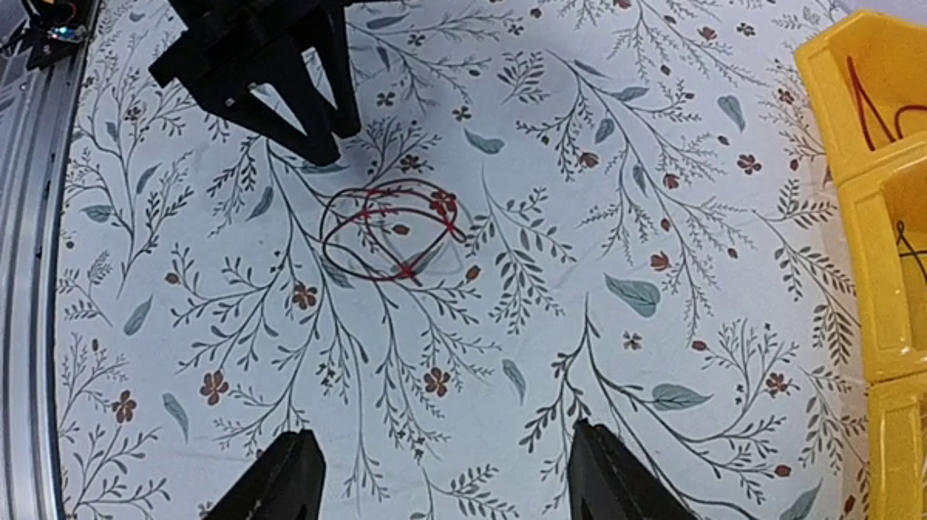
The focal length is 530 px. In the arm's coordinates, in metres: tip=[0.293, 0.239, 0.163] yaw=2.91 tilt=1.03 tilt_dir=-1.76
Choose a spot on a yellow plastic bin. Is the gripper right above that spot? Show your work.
Yellow plastic bin: pixel (884, 45)
Spot straight below the gripper: (466, 477)
Offset right in the picture ≈ 0.318 m
Offset up in the picture ≈ 0.221 m
Picture right, in the arm's axes = (cos(yaw), sin(yaw)) = (cos(2.91), sin(2.91)) = (-0.973, 0.230)
Picture up, in the arm's axes = (-sin(yaw), cos(yaw)) = (-0.230, -0.973)
Move = offset right · picture right + offset up · picture up = 0.318 · (-0.973, 0.230) + 0.221 · (-0.230, -0.973) = (-0.360, -0.142) m
New position = tip + move = (0.293, 0.239) + (-0.360, -0.142) = (-0.067, 0.097) m
Length of the move = √((-0.360)² + (-0.142)²) = 0.387 m
Lined up (within 0.02 m)? 0.387 ≥ 0.02, so no
